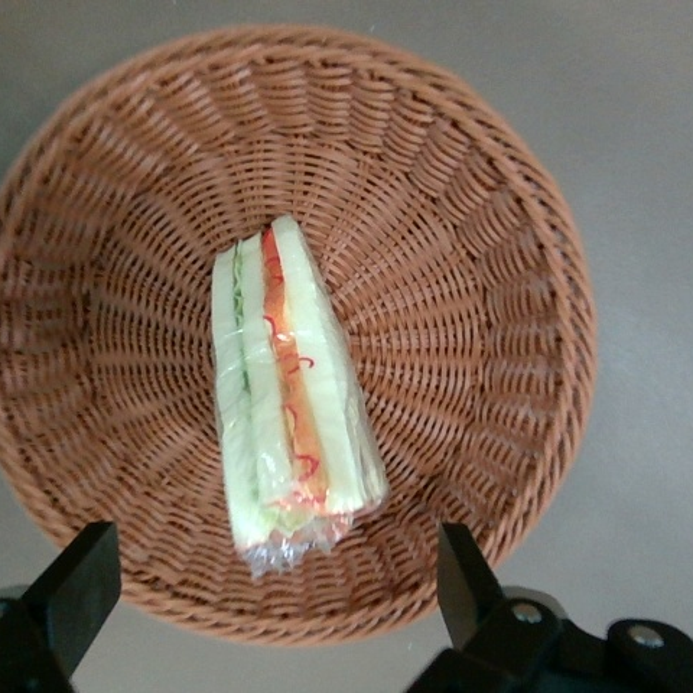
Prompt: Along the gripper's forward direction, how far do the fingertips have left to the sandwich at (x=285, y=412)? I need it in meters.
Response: Approx. 0.050 m.

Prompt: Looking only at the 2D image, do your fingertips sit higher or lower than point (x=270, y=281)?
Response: In the 2D image, the fingertips appear lower than point (x=270, y=281).

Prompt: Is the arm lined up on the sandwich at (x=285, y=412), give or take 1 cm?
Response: No.

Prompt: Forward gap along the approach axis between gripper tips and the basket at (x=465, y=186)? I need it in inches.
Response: Roughly 4.6 in.

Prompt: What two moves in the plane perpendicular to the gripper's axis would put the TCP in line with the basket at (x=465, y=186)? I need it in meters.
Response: The in-plane displacement from the gripper axis to the basket at (x=465, y=186) amounts to 0.079 m right and 0.112 m up.

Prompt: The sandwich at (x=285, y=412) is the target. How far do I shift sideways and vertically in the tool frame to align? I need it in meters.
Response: It's 0.002 m left and 0.023 m up in the gripper's frame.

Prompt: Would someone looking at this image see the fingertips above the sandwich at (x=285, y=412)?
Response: No.

